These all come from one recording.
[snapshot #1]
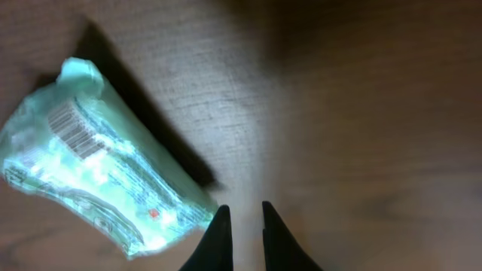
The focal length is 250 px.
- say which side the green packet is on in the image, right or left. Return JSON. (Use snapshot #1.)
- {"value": "left"}
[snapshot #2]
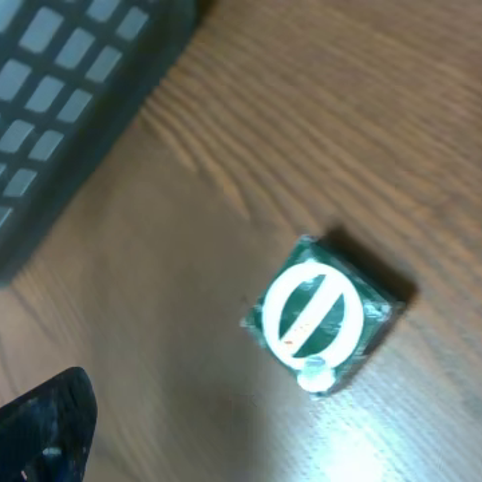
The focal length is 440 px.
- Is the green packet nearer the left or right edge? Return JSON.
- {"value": "right"}
